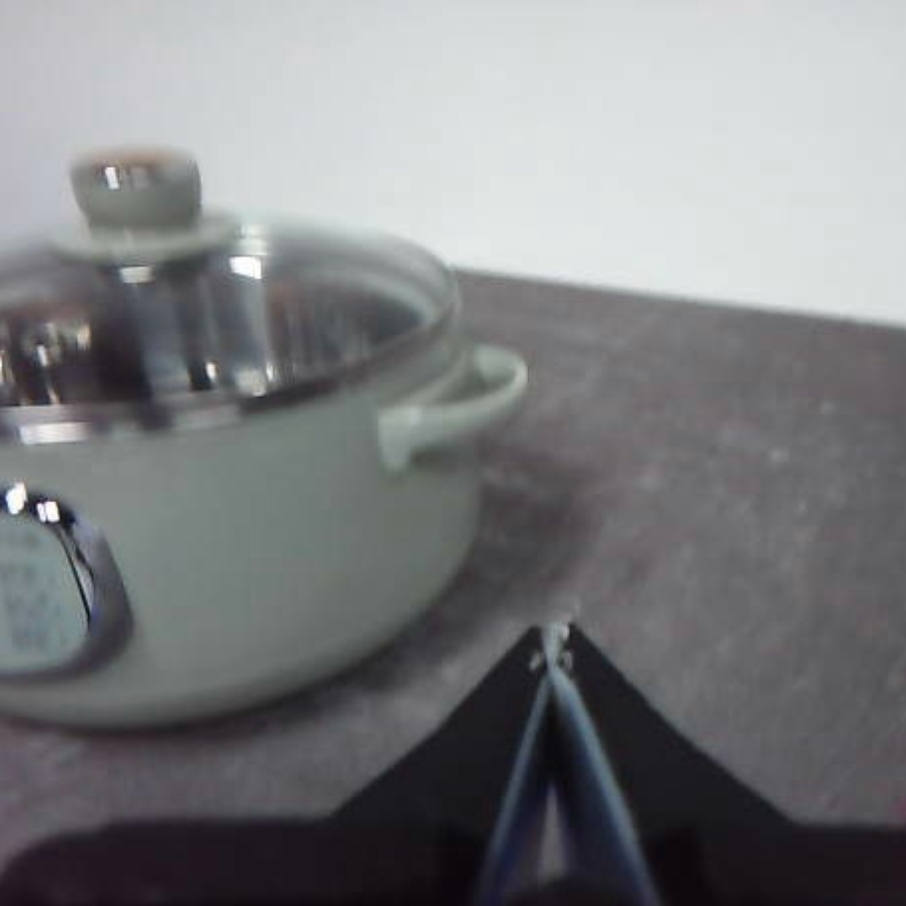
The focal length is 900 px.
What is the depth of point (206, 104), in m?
0.921
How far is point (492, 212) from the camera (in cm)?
85.7
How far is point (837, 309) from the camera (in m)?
0.770
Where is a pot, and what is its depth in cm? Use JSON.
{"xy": [180, 498], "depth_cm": 28.0}
